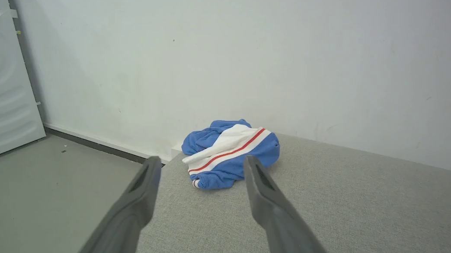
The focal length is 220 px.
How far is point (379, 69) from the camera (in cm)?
53.7
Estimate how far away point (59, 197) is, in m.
0.863
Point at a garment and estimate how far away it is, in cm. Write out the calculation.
Pixel: (219, 146)
Edges: (188, 171), (269, 131)
Size in pixels = √((269 − 188)² + (171 − 131)²) = 90 px
Physical size ≈ 15.4 cm
Distance = focal length × physical size / size in pixels = 220 × 15.4 / 90 = 37.6 cm
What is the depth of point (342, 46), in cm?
55.2
